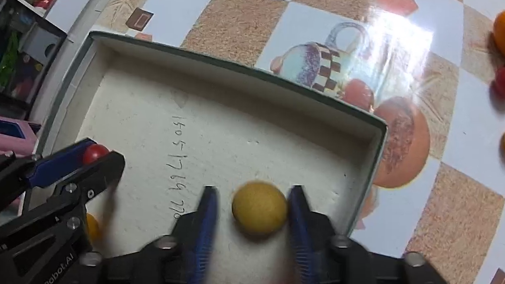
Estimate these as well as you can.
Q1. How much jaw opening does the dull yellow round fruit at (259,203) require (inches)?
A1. 0.9

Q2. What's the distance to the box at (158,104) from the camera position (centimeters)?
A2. 16.2

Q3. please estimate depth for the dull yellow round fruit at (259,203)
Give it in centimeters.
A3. 10.2

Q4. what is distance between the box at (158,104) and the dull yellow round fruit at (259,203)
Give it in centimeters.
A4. 10.0

